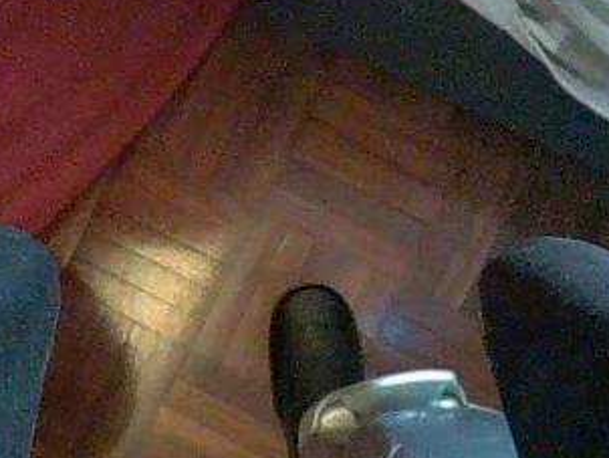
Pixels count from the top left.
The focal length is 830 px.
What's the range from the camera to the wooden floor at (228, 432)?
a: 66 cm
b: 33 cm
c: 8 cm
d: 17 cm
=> a
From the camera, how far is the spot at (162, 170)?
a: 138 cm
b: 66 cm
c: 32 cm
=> b
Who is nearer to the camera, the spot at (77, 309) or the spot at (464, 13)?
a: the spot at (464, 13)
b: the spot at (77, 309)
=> a
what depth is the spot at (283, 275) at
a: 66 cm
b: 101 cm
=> a
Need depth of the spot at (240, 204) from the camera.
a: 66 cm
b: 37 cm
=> a
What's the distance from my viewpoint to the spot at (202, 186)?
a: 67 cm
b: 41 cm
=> a
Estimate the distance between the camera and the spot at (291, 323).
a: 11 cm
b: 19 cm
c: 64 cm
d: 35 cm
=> c
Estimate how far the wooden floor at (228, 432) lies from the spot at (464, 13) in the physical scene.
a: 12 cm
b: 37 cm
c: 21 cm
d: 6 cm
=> b
